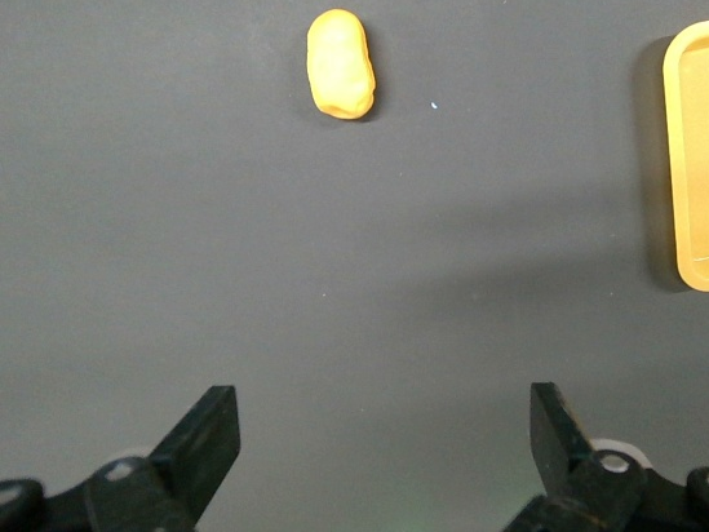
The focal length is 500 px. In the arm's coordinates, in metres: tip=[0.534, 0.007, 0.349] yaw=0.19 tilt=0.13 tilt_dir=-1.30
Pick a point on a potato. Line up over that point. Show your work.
Potato: at (341, 63)
Where the gripper would land: (403, 212)
Gap right in the image ≈ -0.049 m
Gap up in the image ≈ 0.142 m
Image right, in the arm's axes = (cos(yaw), sin(yaw)) = (cos(0.19), sin(0.19)) = (0.982, 0.189)
Image up, in the arm's axes = (-sin(yaw), cos(yaw)) = (-0.189, 0.982)
Move = gap right × image right + gap up × image up = -0.049 × (0.982, 0.189) + 0.142 × (-0.189, 0.982) = (-0.075, 0.130) m
Goal = tip + move = (0.534, 0.007) + (-0.075, 0.130) = (0.459, 0.137) m
Length of the move = √((-0.075)² + 0.130²) = 0.150 m
Lined up before the move (within 0.02 m)? 0.150 ≥ 0.02, so no
